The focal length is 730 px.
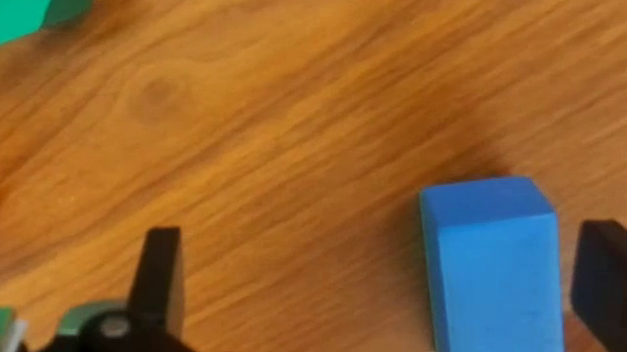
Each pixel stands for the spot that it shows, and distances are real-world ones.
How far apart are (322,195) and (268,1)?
0.062m

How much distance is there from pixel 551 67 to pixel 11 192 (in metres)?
0.173

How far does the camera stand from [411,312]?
0.241 metres

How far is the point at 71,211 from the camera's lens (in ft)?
0.770

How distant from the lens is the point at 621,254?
0.147 meters

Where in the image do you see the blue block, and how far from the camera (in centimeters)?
(501, 299), 18.8 centimeters

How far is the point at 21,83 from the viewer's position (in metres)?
0.222

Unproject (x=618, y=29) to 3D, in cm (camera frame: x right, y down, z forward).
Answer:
(8.5, -4.1, 21.0)

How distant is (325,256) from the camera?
0.236 metres

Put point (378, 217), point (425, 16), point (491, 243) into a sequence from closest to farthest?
1. point (491, 243)
2. point (425, 16)
3. point (378, 217)

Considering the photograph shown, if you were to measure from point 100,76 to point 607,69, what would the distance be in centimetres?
15.0

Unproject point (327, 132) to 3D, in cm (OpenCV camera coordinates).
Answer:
(0.4, -1.3, 22.3)

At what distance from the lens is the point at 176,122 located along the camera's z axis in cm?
22.4

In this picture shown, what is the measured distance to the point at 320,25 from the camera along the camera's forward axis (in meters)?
0.213

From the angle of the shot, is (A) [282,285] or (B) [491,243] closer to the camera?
(B) [491,243]

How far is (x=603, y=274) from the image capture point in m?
0.154

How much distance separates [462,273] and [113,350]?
10.5 centimetres

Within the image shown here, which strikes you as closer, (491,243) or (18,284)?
(491,243)
